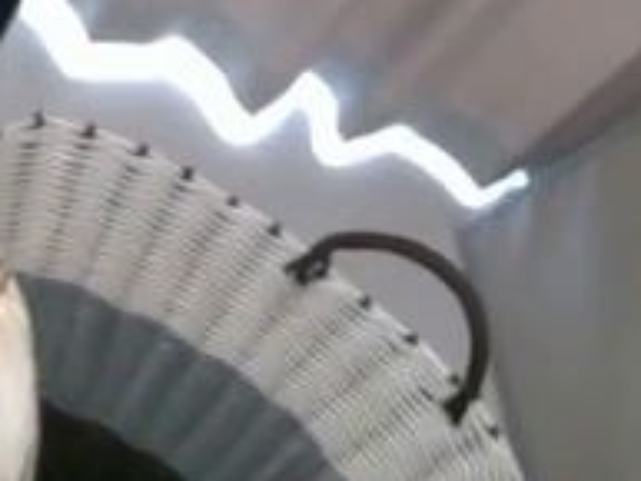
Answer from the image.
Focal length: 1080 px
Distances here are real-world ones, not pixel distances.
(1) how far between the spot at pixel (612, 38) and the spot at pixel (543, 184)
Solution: 0.26 m
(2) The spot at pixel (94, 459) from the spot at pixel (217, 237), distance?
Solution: Looks like 0.28 m.
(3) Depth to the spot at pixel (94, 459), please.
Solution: The spot at pixel (94, 459) sits about 0.89 m away.
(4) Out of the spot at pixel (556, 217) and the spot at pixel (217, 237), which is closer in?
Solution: The spot at pixel (217, 237), by the look of it.
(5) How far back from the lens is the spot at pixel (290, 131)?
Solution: Roughly 1.46 m.
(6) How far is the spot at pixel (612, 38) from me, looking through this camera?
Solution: Its depth is about 1.32 m.
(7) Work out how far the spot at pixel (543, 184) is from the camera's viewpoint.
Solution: The spot at pixel (543, 184) sits about 1.51 m away.
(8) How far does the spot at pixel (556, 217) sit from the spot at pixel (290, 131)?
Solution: Roughly 0.37 m in a straight line.
